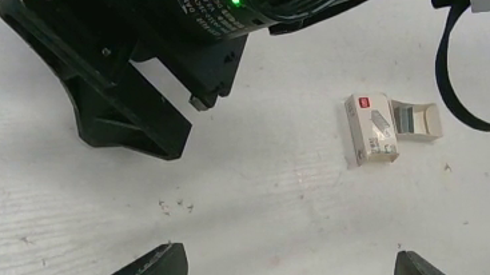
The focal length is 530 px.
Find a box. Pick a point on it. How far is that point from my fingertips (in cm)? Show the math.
Where the fingertips would meet: at (287, 260), depth ~ 14.9 cm
Box: at (369, 112), depth ~ 40.4 cm
Forward = object depth - fingertip depth = 40.4 - 14.9 = 25.5 cm
Right of the fingertips ~ 5.4 cm
Down from the fingertips ~ -8.4 cm
Total distance = sqrt(forward**2 + right**2 + down**2) = sqrt(25.5**2 + 5.4**2 + (-8.4)**2) = 27.4 cm
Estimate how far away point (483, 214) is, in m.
0.460
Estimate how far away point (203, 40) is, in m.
0.234
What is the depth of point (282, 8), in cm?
20.4
